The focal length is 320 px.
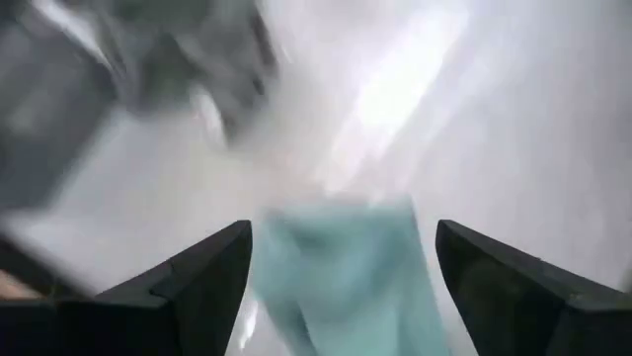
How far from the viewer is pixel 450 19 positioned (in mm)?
355

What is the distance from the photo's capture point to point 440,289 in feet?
1.133

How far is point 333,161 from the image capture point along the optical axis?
0.346 m

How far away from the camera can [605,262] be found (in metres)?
0.351

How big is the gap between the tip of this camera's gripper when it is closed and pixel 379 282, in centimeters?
23.7

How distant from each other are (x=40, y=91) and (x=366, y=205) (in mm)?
346

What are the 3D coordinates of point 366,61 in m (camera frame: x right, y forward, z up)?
(0.054, 0.351, 0.131)

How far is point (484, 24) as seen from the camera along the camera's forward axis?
14.03 inches

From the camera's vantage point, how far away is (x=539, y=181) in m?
0.352

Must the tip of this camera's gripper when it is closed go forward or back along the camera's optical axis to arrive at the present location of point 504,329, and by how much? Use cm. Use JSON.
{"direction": "back", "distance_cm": 3.6}

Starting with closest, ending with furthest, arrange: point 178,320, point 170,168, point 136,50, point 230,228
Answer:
point 178,320 → point 230,228 → point 136,50 → point 170,168

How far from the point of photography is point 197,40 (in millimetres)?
284

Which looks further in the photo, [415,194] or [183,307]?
[415,194]

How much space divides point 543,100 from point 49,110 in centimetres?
52.0

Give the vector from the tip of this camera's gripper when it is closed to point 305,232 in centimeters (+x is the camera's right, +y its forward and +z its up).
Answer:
(-2.3, 21.4, -3.3)

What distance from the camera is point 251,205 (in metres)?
0.342

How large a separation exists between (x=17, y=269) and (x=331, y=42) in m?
0.405

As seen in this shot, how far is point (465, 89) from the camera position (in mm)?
353

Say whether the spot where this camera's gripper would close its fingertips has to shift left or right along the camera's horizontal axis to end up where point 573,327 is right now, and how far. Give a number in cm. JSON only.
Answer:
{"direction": "right", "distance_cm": 3.5}

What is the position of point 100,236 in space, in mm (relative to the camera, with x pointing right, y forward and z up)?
(-231, 336, -59)

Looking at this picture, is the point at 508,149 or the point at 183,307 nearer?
the point at 183,307

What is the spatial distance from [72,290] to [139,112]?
0.655 ft

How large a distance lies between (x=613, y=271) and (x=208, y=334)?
453 millimetres

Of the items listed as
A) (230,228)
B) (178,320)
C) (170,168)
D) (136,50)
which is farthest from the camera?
(170,168)

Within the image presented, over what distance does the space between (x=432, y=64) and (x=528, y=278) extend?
333mm

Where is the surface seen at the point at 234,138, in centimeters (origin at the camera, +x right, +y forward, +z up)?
(-9.0, 34.4, 4.5)

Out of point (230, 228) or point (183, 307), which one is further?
point (230, 228)
